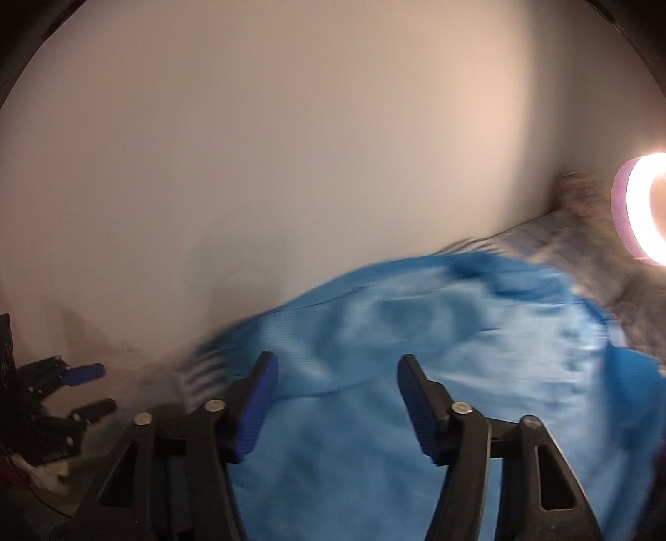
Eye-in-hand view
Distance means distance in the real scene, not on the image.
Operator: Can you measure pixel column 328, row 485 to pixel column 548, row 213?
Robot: The distance from pixel column 328, row 485 to pixel column 548, row 213 is 1318 mm.
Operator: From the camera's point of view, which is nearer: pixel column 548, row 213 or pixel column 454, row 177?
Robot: In the comparison between pixel column 548, row 213 and pixel column 454, row 177, the closer to the camera is pixel column 454, row 177.
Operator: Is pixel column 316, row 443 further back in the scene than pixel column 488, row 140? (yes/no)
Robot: no
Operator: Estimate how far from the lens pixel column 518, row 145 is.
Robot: The estimated depth of pixel column 518, row 145 from the camera is 491 mm.
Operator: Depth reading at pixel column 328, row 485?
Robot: Seen from the camera, pixel column 328, row 485 lies at a depth of 240 mm.
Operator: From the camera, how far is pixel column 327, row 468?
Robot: Relative to the camera, pixel column 327, row 468 sits at a depth of 254 mm.
